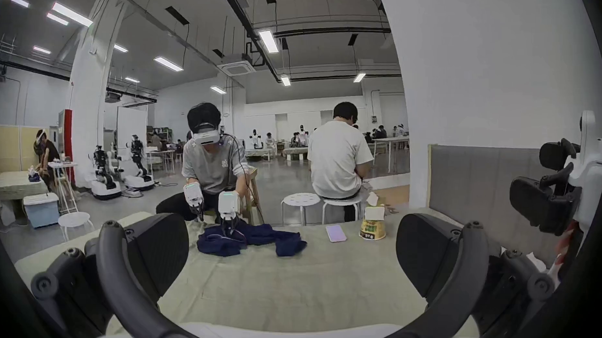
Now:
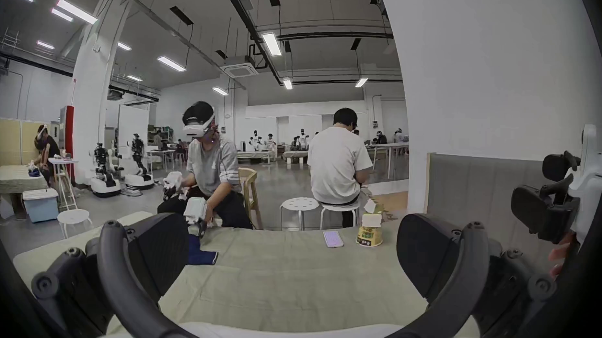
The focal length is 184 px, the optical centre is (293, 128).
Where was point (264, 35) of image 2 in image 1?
[260, 32]
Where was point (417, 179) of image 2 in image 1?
[418, 173]
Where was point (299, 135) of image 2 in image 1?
[298, 131]
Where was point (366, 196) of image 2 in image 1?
[367, 190]
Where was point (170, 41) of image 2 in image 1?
[167, 42]
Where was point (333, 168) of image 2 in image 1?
[334, 162]
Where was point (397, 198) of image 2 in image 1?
[399, 192]
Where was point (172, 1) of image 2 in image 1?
[168, 1]
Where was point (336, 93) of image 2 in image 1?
[334, 89]
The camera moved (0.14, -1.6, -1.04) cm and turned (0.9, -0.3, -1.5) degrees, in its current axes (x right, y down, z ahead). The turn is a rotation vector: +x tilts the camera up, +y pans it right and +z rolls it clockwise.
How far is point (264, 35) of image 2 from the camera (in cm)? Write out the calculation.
In image 1: (260, 32)
Lens distortion: too large to triangulate
Depth ≈ 394.0 cm
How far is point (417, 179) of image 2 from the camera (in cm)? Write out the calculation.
In image 1: (418, 173)
Lens distortion: too large to triangulate
Depth ≈ 119.8 cm
